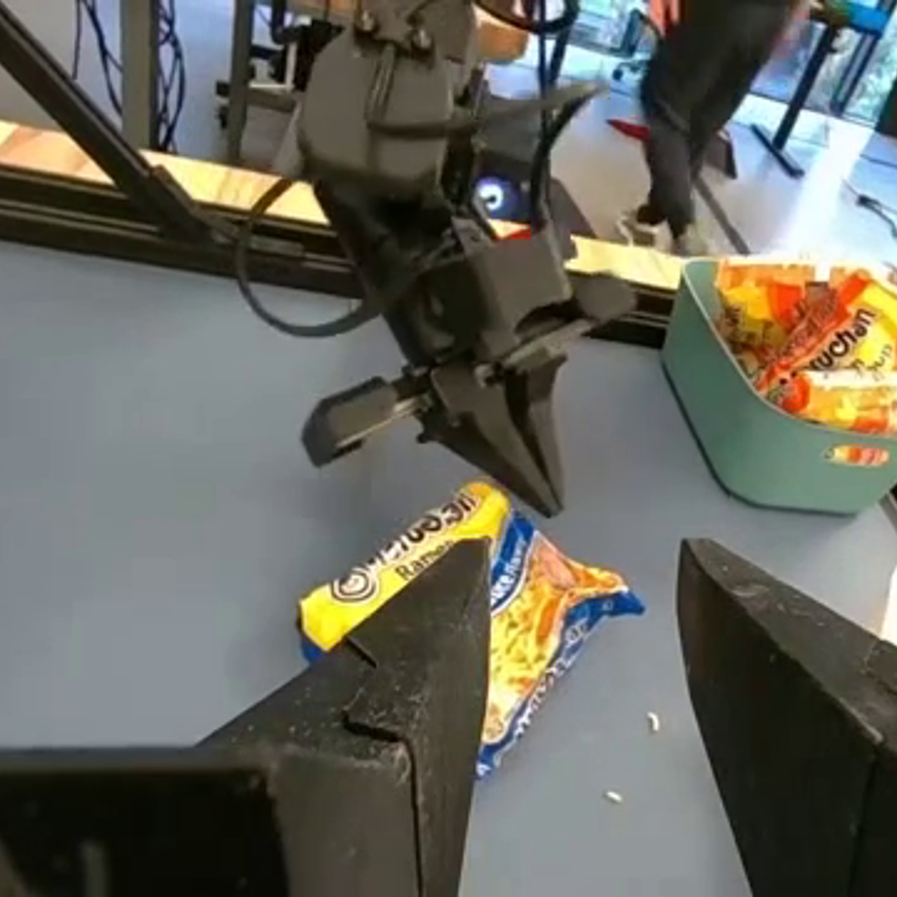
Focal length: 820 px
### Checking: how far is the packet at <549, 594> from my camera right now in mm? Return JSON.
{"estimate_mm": 372}

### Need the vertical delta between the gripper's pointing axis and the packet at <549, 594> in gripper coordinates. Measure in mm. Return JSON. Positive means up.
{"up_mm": -138}

